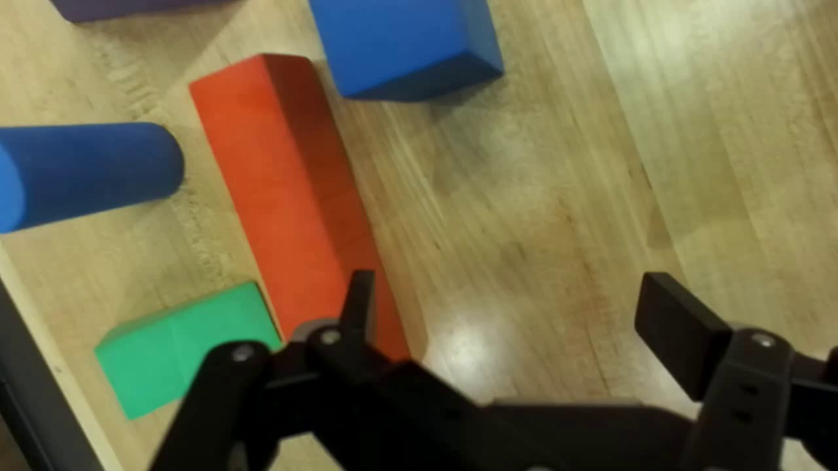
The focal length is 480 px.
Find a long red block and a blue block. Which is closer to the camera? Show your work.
Long red block: pixel (281, 197), depth ≈ 18.8 cm
Blue block: pixel (399, 46), depth ≈ 12.5 cm
Depths: 12.5 < 18.8
Closer: blue block
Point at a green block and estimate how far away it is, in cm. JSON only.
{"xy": [186, 354], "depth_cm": 22.1}
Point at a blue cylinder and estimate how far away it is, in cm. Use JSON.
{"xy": [92, 171], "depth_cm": 19.2}
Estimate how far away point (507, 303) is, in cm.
21.3
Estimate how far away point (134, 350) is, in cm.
21.4
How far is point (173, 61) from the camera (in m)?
0.226
